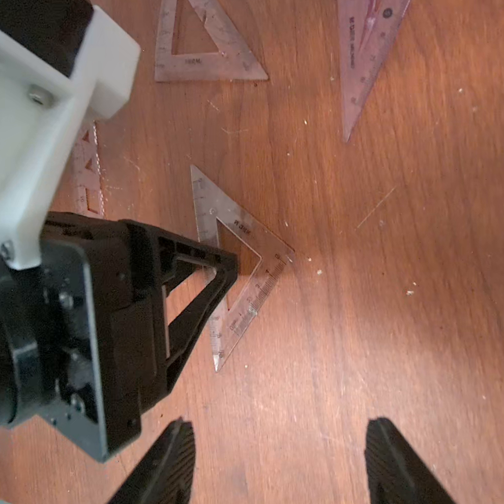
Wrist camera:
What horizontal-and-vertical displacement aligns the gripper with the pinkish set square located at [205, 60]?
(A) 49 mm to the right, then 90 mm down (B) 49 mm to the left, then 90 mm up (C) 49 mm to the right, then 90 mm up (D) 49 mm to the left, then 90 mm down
(B) 49 mm to the left, then 90 mm up
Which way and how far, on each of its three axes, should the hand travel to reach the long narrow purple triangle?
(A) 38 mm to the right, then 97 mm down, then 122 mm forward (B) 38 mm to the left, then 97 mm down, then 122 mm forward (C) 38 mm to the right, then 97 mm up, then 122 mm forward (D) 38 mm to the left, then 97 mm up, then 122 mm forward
(C) 38 mm to the right, then 97 mm up, then 122 mm forward
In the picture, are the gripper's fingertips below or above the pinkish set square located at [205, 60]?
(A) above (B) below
(B) below
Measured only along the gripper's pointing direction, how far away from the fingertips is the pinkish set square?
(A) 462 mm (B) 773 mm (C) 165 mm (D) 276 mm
(C) 165 mm
